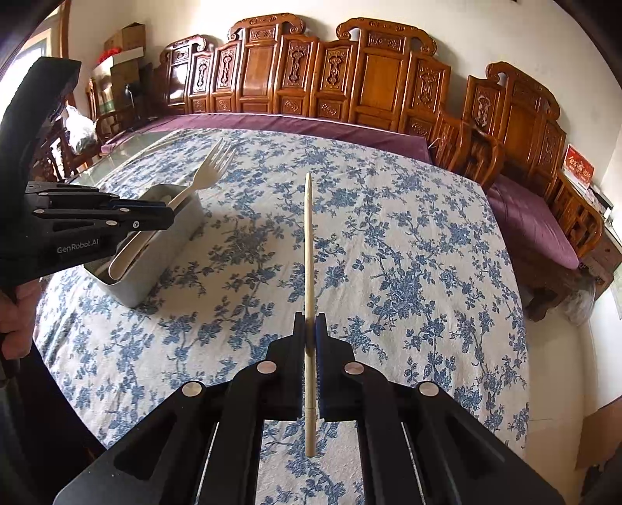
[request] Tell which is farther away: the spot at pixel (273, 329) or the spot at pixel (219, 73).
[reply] The spot at pixel (219, 73).
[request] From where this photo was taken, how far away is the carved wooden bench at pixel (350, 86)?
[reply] Approx. 39 inches.
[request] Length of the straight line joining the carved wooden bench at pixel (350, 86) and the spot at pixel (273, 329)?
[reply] Approx. 49 inches.
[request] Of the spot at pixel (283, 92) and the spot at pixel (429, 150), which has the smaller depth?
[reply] The spot at pixel (429, 150).
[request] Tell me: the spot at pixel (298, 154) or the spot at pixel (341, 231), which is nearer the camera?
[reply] The spot at pixel (341, 231).
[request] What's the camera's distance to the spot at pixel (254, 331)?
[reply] Approx. 10 inches.
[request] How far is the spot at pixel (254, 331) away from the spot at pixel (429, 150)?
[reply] Approx. 43 inches.
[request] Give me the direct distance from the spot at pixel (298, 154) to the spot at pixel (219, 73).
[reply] Approx. 49 inches.
